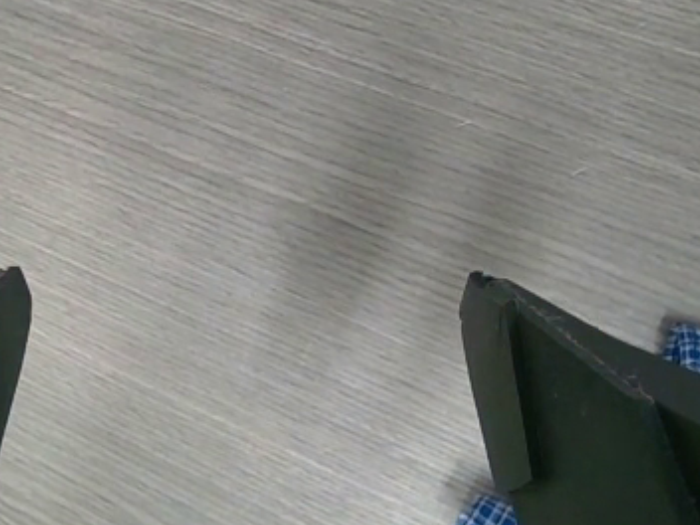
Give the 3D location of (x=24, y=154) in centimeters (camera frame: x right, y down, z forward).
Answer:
(-12.5, -4.1, 28.6)

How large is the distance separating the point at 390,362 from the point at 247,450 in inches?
2.42

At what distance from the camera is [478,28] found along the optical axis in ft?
0.843

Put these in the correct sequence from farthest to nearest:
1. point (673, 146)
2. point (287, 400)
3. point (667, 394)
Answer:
point (287, 400), point (673, 146), point (667, 394)

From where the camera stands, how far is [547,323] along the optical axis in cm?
12.1

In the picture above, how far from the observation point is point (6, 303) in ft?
0.437

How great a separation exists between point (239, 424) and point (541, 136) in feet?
0.473

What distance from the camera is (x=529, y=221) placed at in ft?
0.856

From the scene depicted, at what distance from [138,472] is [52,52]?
0.162 metres

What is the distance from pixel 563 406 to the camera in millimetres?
112

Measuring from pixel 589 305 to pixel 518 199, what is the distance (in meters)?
0.040

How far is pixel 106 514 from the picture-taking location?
0.965 feet

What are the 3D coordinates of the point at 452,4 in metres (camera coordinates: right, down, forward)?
(0.034, -0.085, 0.258)

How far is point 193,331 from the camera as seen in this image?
0.925ft

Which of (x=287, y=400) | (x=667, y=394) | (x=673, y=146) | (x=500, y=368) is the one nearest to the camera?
(x=667, y=394)

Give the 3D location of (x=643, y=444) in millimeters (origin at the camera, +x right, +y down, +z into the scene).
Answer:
(32, 20, 90)

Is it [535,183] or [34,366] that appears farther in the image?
[34,366]

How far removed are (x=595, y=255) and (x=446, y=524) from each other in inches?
4.04

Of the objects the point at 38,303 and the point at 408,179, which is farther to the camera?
the point at 38,303

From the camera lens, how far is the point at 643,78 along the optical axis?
0.825 ft

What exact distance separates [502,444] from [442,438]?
13.6cm

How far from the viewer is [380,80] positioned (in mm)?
263

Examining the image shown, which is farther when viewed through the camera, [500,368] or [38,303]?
[38,303]
